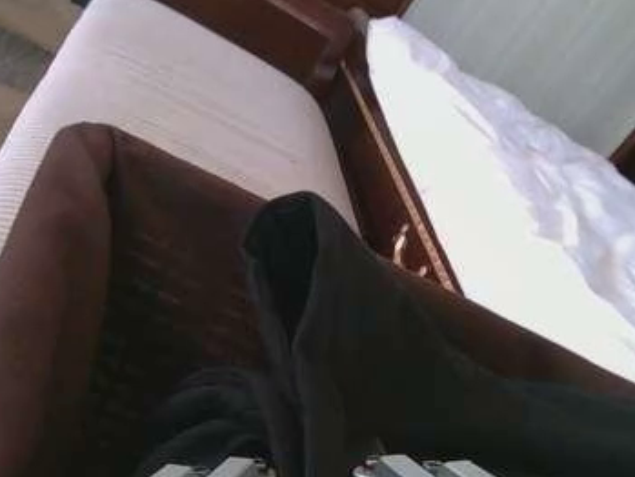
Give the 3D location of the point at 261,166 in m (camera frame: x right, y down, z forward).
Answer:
(-0.078, -0.096, 0.979)

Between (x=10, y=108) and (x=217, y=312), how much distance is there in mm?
1539

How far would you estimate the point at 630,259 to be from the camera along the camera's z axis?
958mm

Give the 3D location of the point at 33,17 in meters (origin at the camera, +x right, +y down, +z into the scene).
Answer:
(-0.865, -0.673, 2.168)

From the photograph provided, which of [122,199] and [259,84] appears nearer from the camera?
[122,199]

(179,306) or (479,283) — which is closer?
(179,306)

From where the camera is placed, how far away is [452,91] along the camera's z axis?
3.775 ft

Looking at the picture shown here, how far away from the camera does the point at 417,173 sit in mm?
960

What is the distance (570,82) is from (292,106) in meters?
2.85

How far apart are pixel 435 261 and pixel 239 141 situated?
1.108 feet

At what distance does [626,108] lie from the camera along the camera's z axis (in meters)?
3.86

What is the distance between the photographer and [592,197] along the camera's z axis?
1150 mm

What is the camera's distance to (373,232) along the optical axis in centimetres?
112.4

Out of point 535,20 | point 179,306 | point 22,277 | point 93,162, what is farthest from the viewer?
point 535,20

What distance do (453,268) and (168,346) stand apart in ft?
1.65

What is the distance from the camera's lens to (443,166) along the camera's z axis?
931mm

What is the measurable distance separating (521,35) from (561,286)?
3.18 m

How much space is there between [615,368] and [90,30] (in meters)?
0.87

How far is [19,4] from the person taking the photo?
85.83 inches

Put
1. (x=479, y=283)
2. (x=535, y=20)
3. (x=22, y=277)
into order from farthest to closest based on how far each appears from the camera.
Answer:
(x=535, y=20)
(x=479, y=283)
(x=22, y=277)

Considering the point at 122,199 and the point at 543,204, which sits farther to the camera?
the point at 543,204

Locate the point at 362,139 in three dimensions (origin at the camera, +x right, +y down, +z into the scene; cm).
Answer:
(7.6, -16.9, 126.1)

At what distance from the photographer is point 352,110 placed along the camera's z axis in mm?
1372
